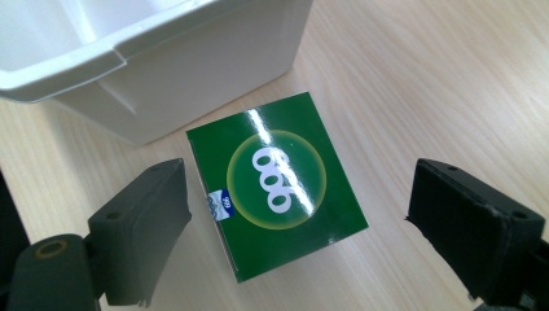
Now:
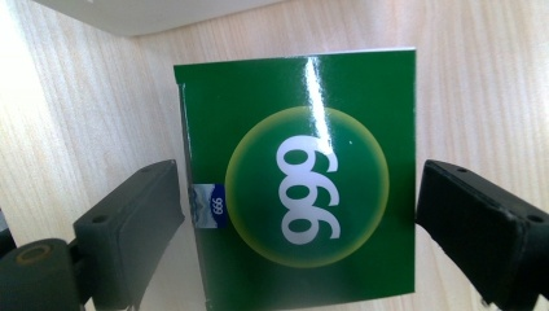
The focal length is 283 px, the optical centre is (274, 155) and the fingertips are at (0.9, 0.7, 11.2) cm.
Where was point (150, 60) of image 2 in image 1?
[160, 155]
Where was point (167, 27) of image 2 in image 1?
[169, 131]
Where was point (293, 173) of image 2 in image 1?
[265, 170]
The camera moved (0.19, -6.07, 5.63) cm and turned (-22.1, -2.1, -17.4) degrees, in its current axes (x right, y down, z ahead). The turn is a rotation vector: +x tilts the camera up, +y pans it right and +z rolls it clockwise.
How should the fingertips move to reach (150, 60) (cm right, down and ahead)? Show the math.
Match in image 1: (160, 155)
Lens distortion: small
Without the rotation = (160, 155) rotated by (22.1, 2.1, 17.4) degrees = (184, 5)
Parallax in y = 5 - 60 = -55 px
Pixels from centre = 5 - 155 = -150 px
Depth = (focal length * move down - pixels from centre * move ahead) / parallax = (283 * (-6.07) - (-150) * 5.63) / (-55) = (-1717.81 - (-844.5)) / (-55) = -873.31 / (-55) = 15.9 cm
Right of the camera = (x - centre x) * depth / focal length = (150 - 274) * 15.9 / 283 = -7.0 cm
Down from the camera = (y - centre y) * depth / focal length = (60 - 155) * 15.9 / 283 = -5.3 cm
Offset = (right, down, depth) - fingertips = (-7.0, -5.3, 15.9) - (0.9, 0.7, 11.2) = (-7.9, -6.0, 4.7) cm
Between the fingers? no
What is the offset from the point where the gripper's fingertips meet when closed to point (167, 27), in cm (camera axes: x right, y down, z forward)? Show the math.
Match in image 1: (169, 131)
Lens distortion: small
Without the rotation = (169, 131) rotated by (22.1, 2.1, 17.4) degrees = (198, -21)
Parallax in y = -21 - 27 = -48 px
Pixels from centre = -21 - 155 = -176 px
Depth = (focal length * move down - pixels from centre * move ahead) / parallax = (283 * (-6.07) - (-176) * 5.63) / (-48) = (-1717.81 - (-990.88)) / (-48) = -726.93 / (-48) = 15.1 cm
Right of the camera = (x - centre x) * depth / focal length = (167 - 274) * 15.1 / 283 = -5.7 cm
Down from the camera = (y - centre y) * depth / focal length = (27 - 155) * 15.1 / 283 = -6.8 cm
Offset = (right, down, depth) - fingertips = (-5.7, -6.8, 15.1) - (0.9, 0.7, 11.2) = (-6.6, -7.5, 3.9) cm
Between the fingers? no
